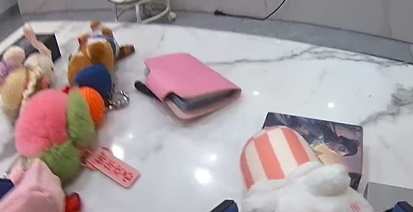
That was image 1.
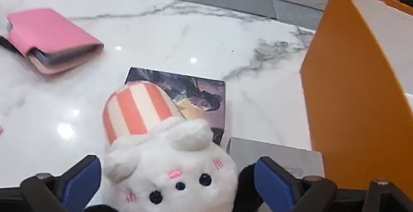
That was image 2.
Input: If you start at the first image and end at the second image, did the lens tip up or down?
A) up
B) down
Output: B) down
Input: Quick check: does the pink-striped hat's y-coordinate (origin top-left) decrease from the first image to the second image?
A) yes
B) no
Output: A) yes
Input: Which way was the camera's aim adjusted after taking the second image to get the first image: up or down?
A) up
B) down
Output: A) up
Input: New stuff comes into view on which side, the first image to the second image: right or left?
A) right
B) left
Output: A) right
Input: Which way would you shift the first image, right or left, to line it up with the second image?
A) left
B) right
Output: A) left
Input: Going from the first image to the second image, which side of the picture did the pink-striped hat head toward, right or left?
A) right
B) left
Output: B) left
